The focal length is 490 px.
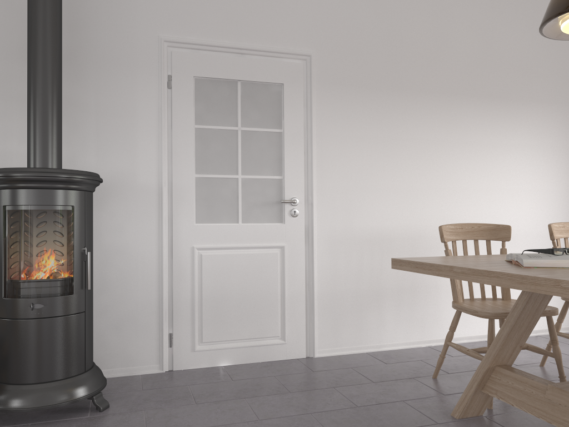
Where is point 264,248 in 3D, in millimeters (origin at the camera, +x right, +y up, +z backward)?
(-134, -234, -3266)

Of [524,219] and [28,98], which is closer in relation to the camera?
[28,98]

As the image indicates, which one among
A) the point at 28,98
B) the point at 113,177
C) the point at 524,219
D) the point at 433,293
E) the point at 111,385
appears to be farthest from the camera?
the point at 524,219

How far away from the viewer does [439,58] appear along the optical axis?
3701 mm

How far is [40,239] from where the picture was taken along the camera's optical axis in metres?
2.31

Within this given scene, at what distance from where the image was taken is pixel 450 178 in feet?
12.2

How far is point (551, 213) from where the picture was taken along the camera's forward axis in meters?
3.99

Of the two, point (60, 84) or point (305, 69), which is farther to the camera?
point (305, 69)

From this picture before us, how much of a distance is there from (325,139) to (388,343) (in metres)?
1.52

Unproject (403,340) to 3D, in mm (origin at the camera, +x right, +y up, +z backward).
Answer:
(860, -917, -3557)

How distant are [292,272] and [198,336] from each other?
74cm

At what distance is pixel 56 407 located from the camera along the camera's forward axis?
2.26m

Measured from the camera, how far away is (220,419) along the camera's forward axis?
2296 mm

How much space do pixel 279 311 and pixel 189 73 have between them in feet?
5.43

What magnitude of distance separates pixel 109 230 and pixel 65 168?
0.44 meters

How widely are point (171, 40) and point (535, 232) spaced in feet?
10.2

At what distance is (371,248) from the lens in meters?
3.49

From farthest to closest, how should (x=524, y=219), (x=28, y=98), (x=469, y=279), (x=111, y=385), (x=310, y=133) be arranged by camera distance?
(x=524, y=219) > (x=310, y=133) > (x=111, y=385) > (x=28, y=98) > (x=469, y=279)

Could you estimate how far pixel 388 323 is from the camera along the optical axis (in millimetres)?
3522

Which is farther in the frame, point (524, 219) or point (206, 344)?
point (524, 219)

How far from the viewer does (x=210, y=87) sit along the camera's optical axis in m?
3.19

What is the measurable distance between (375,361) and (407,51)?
7.25ft

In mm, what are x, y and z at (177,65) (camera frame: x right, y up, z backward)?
(-676, 932, -3112)
